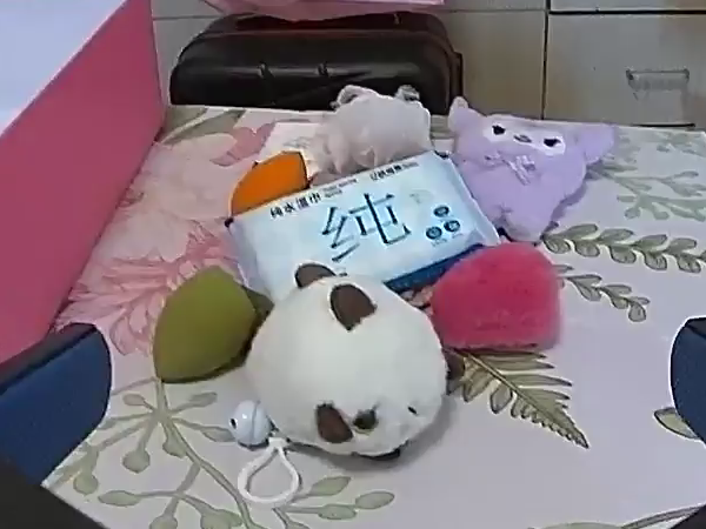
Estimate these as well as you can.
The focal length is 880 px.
A robot computes the horizontal offset from the white plush toy at (351, 374) to the purple plush toy at (521, 172) in image pixels, with x increasing rightward. Is that offset negative or positive? positive
Reading the scene left to right like a line of text, which comes first, the purple plush toy at (521, 172) or the white plush toy at (351, 374)? the white plush toy
Cropping slivers off the image's upper edge, which object is lost sooner, the white plush toy at (351, 374) or the purple plush toy at (521, 172)? the purple plush toy
